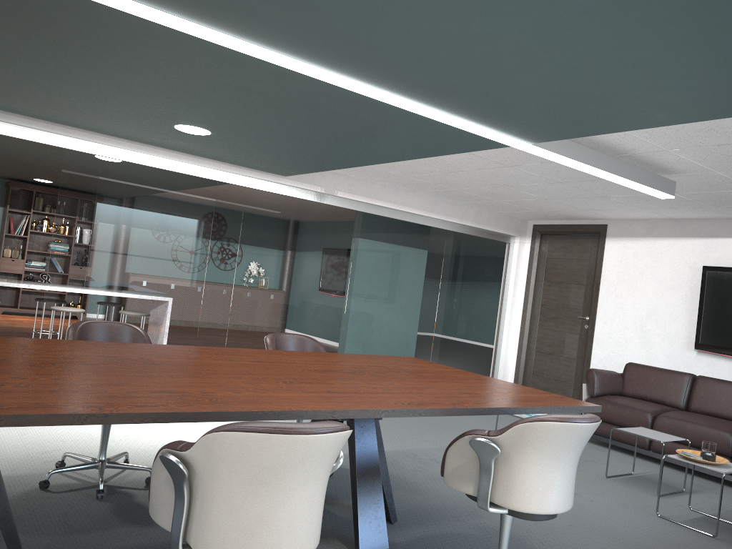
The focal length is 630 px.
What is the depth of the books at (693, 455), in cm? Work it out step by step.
Opposite edges: (680, 451), (704, 460)
Real size ≈ 15.3 cm
Apparent size = √((704 − 680)² + (460 − 451)²) = 26 px
Depth = focal length × real size / apparent size = 630 × 15.3 / 26 = 370.7 cm
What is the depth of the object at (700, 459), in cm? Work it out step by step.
Opposite edges: (676, 450), (728, 463)
Real size ≈ 31.2 cm
Apparent size = √((728 − 676)² + (463 − 450)²) = 54 px
Depth = focal length × real size / apparent size = 630 × 31.2 / 54 = 364.0 cm
